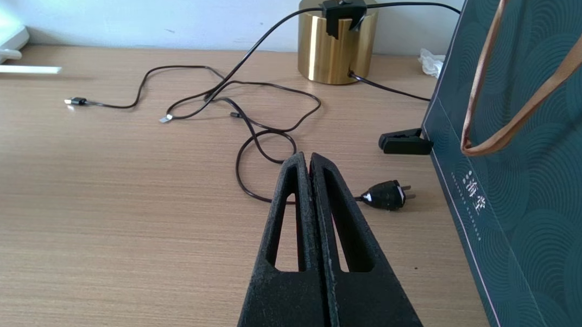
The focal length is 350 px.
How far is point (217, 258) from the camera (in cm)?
34.1
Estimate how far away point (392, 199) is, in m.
0.370
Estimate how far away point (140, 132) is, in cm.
48.1
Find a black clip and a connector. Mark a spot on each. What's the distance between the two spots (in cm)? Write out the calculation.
Black clip: at (403, 141), depth ≈ 43.8 cm
Connector: at (386, 197), depth ≈ 37.0 cm
Difference in the image plane ≈ 7.8 cm
Depth difference = 43.8 − 37.0 = 6.8 cm
Total distance = √(difference in the image plane² + depth difference²) = √(7.8² + 6.8²) = 10.3 cm
